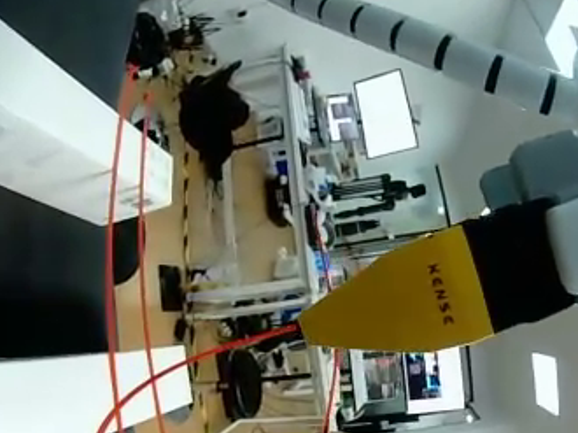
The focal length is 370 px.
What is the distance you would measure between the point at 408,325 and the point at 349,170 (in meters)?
5.25

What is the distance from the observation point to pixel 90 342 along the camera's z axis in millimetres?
353

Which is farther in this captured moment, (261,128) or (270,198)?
(270,198)

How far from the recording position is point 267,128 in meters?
3.61

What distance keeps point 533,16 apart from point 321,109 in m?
1.93

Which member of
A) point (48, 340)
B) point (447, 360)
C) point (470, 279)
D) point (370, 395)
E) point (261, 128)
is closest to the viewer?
point (470, 279)

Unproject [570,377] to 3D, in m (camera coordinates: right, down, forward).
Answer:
(2.371, 1.281, 2.225)

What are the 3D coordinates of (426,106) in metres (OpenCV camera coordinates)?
(1.638, -1.402, 4.183)

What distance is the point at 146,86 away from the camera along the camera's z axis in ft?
6.33

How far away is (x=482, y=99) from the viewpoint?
12.624ft

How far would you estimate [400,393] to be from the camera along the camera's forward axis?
196.3 cm

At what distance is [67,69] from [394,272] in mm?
470

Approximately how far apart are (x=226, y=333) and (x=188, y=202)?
0.91 metres

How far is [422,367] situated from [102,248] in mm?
1985

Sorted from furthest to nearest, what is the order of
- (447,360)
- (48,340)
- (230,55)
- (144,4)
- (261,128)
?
1. (261,128)
2. (230,55)
3. (447,360)
4. (144,4)
5. (48,340)

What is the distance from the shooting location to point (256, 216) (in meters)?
3.54

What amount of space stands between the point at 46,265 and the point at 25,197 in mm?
73

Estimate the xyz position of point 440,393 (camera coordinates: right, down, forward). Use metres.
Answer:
(0.863, 0.997, 1.807)

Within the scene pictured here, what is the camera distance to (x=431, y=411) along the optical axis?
1.79m

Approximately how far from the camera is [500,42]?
2922 mm

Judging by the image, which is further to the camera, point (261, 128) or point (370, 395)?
point (261, 128)

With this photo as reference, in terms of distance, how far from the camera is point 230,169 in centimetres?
247.2

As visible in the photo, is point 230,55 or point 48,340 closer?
point 48,340
